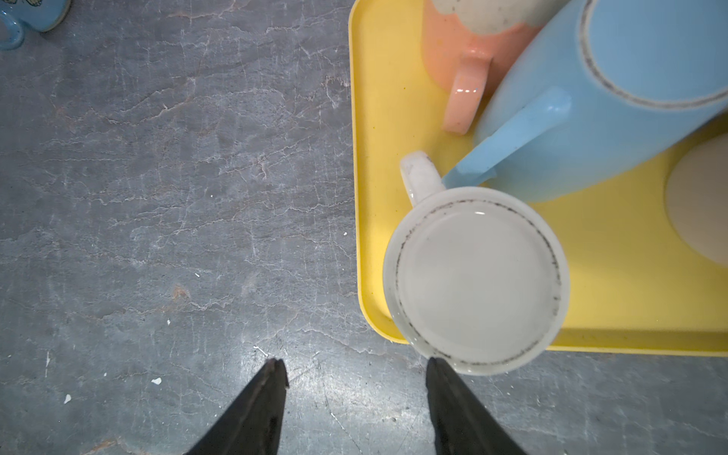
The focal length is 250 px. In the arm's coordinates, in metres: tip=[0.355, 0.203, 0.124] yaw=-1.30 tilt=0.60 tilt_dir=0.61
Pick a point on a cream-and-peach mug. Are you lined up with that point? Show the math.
Cream-and-peach mug: at (476, 33)
Spot straight below the gripper: (384, 308)
Error right in the image: about 0.059 m
Error up in the image: about 0.151 m
Image right, in the arm's axes = (cos(yaw), sin(yaw)) = (cos(-1.30), sin(-1.30)) = (0.267, -0.964)
Image up, in the arm's axes = (-sin(yaw), cos(yaw)) = (0.964, 0.267)
Move = error right * image right + error up * image up = 0.059 * (0.267, -0.964) + 0.151 * (0.964, 0.267) = (0.161, -0.017) m
New position = tip + move = (0.355, 0.203) + (0.161, -0.017) = (0.516, 0.186) m
Distance to move = sqrt(0.161^2 + (-0.017)^2) = 0.162 m
Lined up (within 0.02 m)? 0.162 >= 0.02, so no
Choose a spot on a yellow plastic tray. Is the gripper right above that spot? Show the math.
Yellow plastic tray: at (648, 302)
Spot straight below the gripper: (384, 308)
Error right in the image: about 0.173 m
Error up in the image: about 0.010 m
Image right, in the arm's axes = (cos(yaw), sin(yaw)) = (cos(-1.30), sin(-1.30)) = (0.267, -0.964)
Image up, in the arm's axes = (-sin(yaw), cos(yaw)) = (0.964, 0.267)
Move = error right * image right + error up * image up = 0.173 * (0.267, -0.964) + 0.010 * (0.964, 0.267) = (0.056, -0.164) m
New position = tip + move = (0.355, 0.203) + (0.056, -0.164) = (0.411, 0.039) m
Distance to move = sqrt(0.056^2 + (-0.164)^2) = 0.173 m
Lined up (within 0.02 m)? 0.173 >= 0.02, so no
